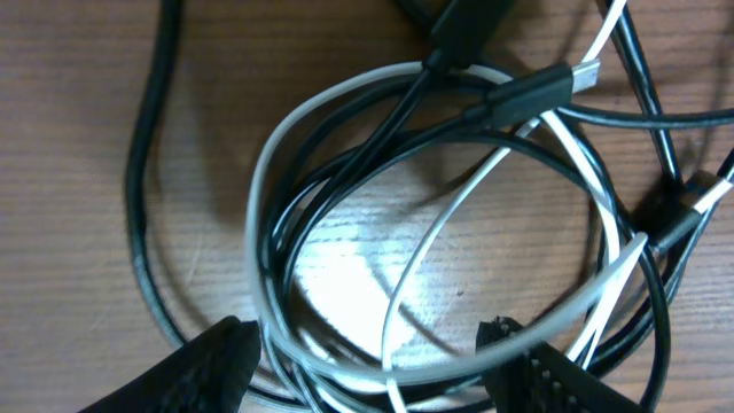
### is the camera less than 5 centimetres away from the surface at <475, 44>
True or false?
false

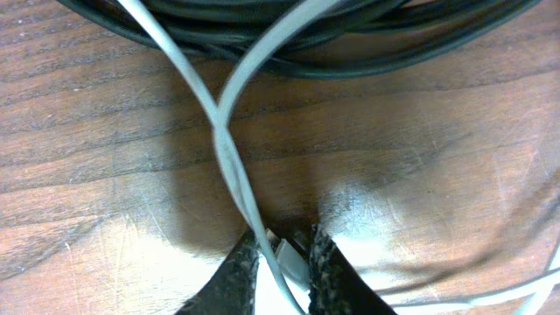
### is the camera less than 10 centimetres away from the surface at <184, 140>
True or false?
true

